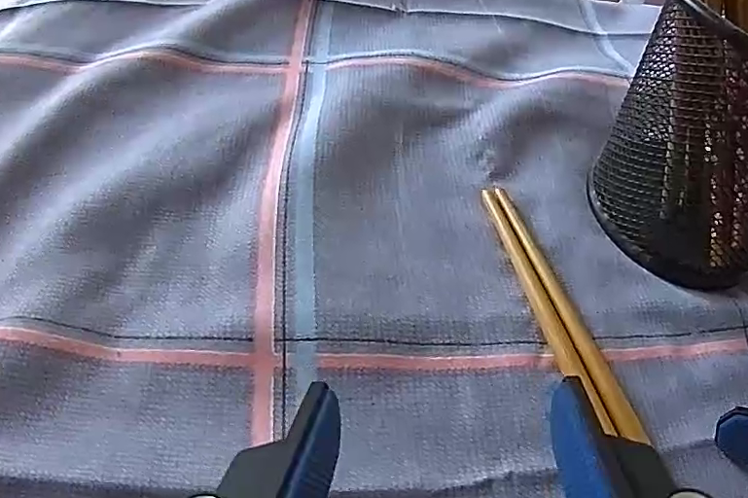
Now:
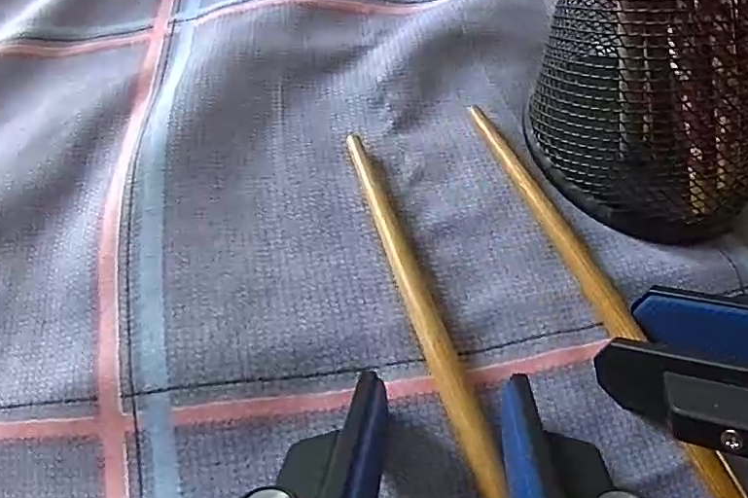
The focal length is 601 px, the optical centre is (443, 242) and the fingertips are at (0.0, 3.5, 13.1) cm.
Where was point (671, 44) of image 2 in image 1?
[708, 135]
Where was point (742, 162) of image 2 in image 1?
out of view
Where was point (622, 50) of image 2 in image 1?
[671, 136]
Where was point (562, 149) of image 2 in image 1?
[618, 207]
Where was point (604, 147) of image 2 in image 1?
[650, 208]
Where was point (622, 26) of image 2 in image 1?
[674, 119]
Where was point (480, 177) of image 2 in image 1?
[554, 220]
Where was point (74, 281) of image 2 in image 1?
[233, 250]
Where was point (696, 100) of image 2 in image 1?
[722, 178]
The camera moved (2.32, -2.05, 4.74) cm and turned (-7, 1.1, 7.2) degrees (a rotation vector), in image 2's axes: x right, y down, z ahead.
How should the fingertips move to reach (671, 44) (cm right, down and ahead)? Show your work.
In image 1: (708, 135)
Lens distortion: too large to triangulate
Depth by eye: about 12.2 cm
Right of the camera: about 5.1 cm
Down from the camera: about -4.4 cm
Offset = (right, down, depth) - fingertips = (5.1, -4.4, 12.2) - (0.0, 3.5, 13.1) = (5.1, -7.9, -0.9) cm
Between the fingers? no
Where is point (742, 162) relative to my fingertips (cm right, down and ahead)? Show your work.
In image 1: out of view, so can't triangulate
Depth by eye: about 14.2 cm
Right of the camera: about 7.8 cm
Down from the camera: about -2.1 cm
Offset = (right, down, depth) - fingertips = (7.8, -2.1, 14.2) - (0.0, 3.5, 13.1) = (7.8, -5.6, 1.1) cm
Between the fingers? no
